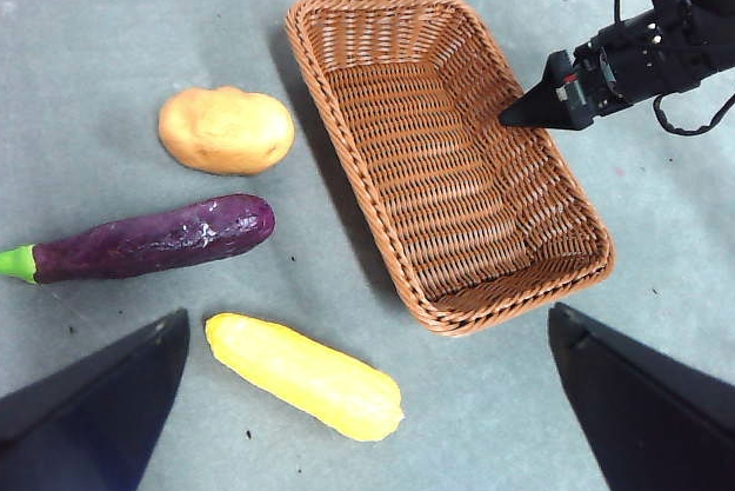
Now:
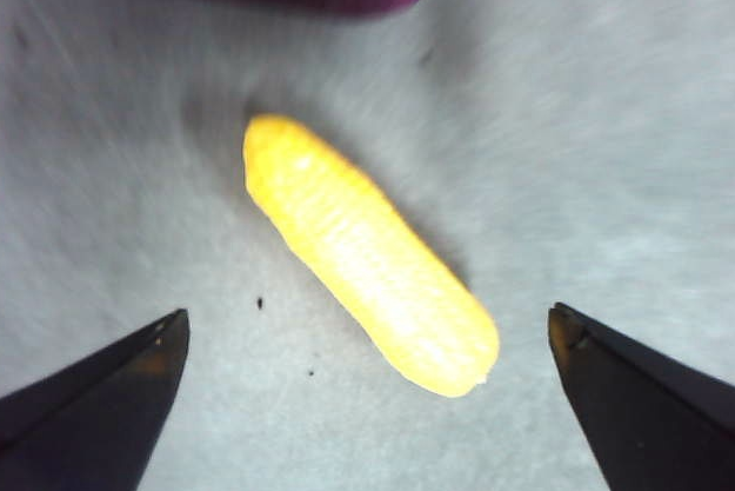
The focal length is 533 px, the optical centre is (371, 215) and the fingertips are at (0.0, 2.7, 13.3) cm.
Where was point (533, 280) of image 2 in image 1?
[416, 356]
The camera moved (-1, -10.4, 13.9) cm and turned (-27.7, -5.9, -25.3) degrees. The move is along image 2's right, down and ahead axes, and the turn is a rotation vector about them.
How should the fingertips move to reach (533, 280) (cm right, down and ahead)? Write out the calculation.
In image 1: (416, 356)
Lens distortion: small
Without the rotation = (416, 356) rotated by (27.7, 5.9, 25.3) degrees = (462, 120)
Shift in y = 120 - 280 = -160 px
Pixels from centre = 120 - 215 = -95 px
Depth = (focal length * move down - pixels from centre * move ahead) / shift = (533 * (-10.4) - (-95) * 13.9) / (-160) = (-5543.2 - (-1320.5)) / (-160) = -4222.7 / (-160) = 26.4 cm
Right of the camera = (x - centre x) * depth / focal length = (533 - 371) * 26.4 / 533 = 8.0 cm
Down from the camera = (y - centre y) * depth / focal length = (280 - 215) * 26.4 / 533 = 3.2 cm
From the fingertips = (right, down, depth) - fingertips = (8.0, 3.2, 26.4) - (0.0, 2.7, 13.3) = (8.0, 0.5, 13.1) cm
Between the fingers? no
